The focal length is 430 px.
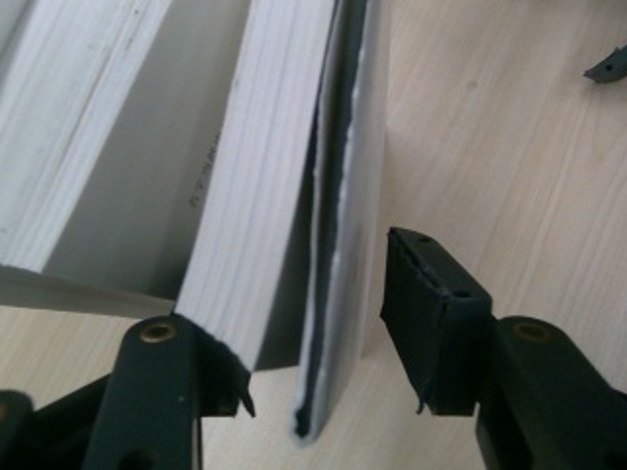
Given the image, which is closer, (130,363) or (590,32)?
(130,363)

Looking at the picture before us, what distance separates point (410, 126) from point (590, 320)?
14.7 centimetres

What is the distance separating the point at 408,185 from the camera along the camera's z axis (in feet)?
0.868

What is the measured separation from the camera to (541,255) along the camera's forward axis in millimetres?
245

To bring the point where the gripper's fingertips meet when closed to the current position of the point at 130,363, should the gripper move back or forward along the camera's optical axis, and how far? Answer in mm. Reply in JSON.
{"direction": "back", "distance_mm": 53}

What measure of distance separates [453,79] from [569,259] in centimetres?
12.8

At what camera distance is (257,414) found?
0.792ft

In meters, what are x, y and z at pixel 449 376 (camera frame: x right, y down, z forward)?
(0.023, 0.024, 0.075)

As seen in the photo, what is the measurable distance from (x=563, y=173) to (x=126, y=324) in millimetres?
278

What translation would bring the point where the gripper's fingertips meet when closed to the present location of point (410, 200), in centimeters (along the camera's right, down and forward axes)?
(5.7, -2.8, 14.8)

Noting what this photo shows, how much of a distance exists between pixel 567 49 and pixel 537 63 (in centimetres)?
1.9

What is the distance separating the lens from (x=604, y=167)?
25.2 centimetres

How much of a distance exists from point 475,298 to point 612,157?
0.774 feet

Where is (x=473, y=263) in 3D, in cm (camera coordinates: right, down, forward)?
(9.0, 1.6, 24.9)

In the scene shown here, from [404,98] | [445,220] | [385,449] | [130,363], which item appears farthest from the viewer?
[404,98]

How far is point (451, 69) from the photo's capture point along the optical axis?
0.279 metres

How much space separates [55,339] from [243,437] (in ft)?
0.462

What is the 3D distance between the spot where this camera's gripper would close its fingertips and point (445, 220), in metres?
0.163

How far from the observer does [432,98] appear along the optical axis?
276mm

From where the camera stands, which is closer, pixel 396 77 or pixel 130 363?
pixel 130 363

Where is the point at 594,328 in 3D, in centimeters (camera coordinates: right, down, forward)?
(14.6, 4.8, 23.2)

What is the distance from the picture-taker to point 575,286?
0.238 metres

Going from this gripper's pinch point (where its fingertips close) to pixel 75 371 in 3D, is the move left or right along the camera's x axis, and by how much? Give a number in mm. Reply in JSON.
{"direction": "left", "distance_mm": 153}

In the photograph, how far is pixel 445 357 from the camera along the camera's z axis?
0.074 m

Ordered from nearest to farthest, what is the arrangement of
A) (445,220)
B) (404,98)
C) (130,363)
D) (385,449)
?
1. (130,363)
2. (385,449)
3. (445,220)
4. (404,98)

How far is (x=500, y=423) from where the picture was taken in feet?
0.232

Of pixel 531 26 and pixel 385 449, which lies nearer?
pixel 385 449
